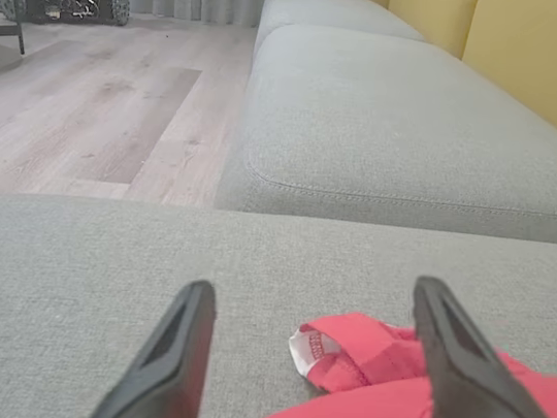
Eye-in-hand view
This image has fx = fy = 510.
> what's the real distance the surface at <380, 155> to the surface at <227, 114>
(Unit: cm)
129.5 cm
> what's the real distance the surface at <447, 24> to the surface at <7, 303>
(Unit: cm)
163.4 cm
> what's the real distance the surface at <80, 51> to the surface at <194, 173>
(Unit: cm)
140.8 cm
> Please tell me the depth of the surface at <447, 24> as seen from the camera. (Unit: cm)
162.3 cm
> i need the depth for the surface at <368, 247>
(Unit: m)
0.381 m
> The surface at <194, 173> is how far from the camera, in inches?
53.7 in
